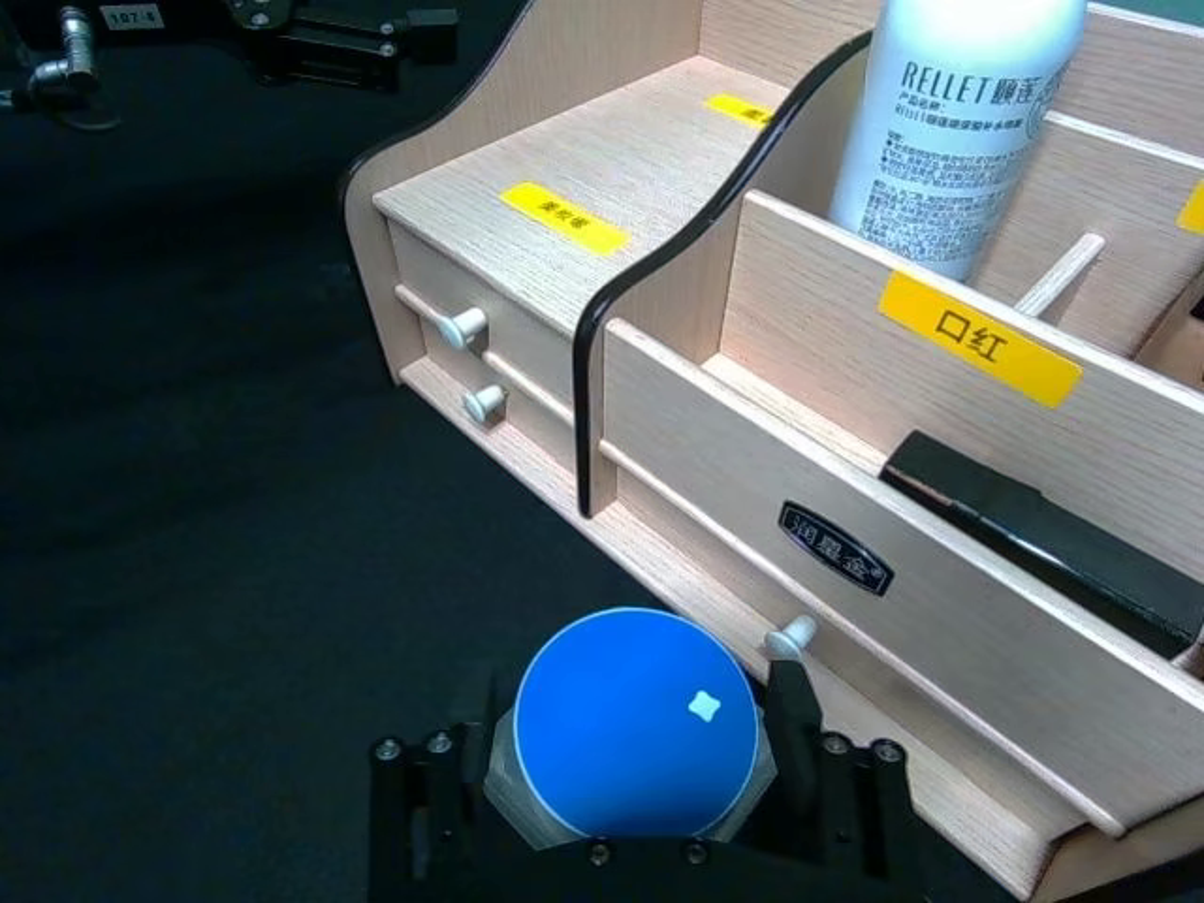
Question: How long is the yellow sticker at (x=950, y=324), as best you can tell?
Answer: Around 49 millimetres long.

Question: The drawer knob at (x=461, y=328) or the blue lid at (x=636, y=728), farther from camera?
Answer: Farther: the drawer knob

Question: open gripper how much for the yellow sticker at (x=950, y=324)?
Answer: Maybe 12 millimetres.

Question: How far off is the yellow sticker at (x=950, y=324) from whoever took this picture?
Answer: 184 millimetres.

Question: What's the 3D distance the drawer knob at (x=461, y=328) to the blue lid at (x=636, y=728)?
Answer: Roughly 139 millimetres.

